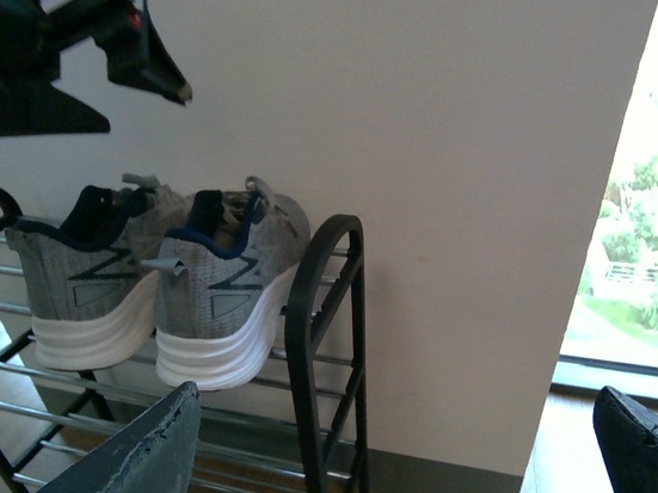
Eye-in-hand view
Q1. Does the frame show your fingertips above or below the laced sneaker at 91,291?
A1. In the frame, the fingertips are below the laced sneaker at 91,291.

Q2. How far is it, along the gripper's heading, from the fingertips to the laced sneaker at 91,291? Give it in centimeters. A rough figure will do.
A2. The laced sneaker at 91,291 is 22 centimeters ahead.

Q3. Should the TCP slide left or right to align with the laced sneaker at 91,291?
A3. For the laced sneaker at 91,291, it's left.

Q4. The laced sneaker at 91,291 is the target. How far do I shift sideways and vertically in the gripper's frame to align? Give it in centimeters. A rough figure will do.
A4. Go 20 centimeters to the left and 10 centimeters down.

